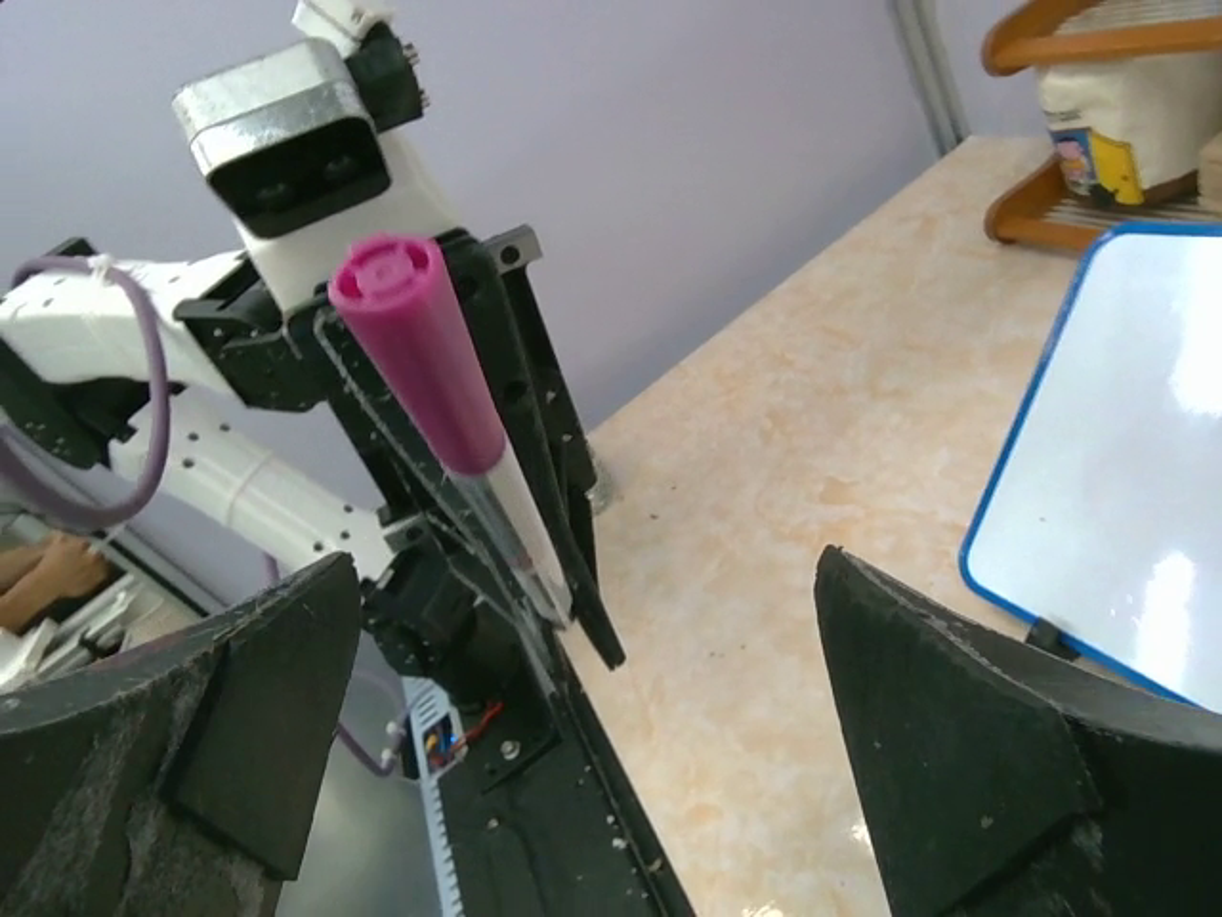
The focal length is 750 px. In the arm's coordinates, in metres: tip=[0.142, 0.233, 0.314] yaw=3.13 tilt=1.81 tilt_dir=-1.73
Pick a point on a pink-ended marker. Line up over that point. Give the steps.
Pink-ended marker: at (392, 291)
Going straight down, the gripper lands at: (592, 566)
Gap right in the image ≈ 0.016 m (measured in the arm's xy plane; from this camera angle, the point appears left of the landing spot)
Gap up in the image ≈ -0.034 m (measured in the arm's xy plane; from this camera angle, the point appears above the landing spot)
Image right, in the arm's axes = (cos(yaw), sin(yaw)) = (cos(3.13), sin(3.13)) = (-1.000, 0.012)
Image up, in the arm's axes = (-sin(yaw), cos(yaw)) = (-0.012, -1.000)
Move = gap right · image right + gap up · image up = 0.016 · (-1.000, 0.012) + (-0.034) · (-0.012, -1.000) = (-0.016, 0.034) m
Goal = tip + move = (0.142, 0.233) + (-0.016, 0.034) = (0.126, 0.267) m
Distance to move = √((-0.016)² + 0.034²) = 0.038 m
Lined up before the move (within 0.02 m)? 0.038 ≥ 0.02, so no
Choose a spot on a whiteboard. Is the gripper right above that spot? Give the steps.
Whiteboard: at (1096, 526)
Going straight down, the gripper lands at: (592, 566)
Gap right in the image ≈ 0.152 m
Gap up in the image ≈ 0.176 m
Image right, in the arm's axes = (cos(yaw), sin(yaw)) = (cos(3.13), sin(3.13)) = (-1.000, 0.012)
Image up, in the arm's axes = (-sin(yaw), cos(yaw)) = (-0.012, -1.000)
Move = gap right · image right + gap up · image up = 0.152 · (-1.000, 0.012) + 0.176 · (-0.012, -1.000) = (-0.154, -0.174) m
Goal = tip + move = (0.142, 0.233) + (-0.154, -0.174) = (-0.012, 0.059) m
Distance to move = √((-0.154)² + (-0.174)²) = 0.232 m
Lined up (within 0.02 m)? 0.232 ≥ 0.02, so no
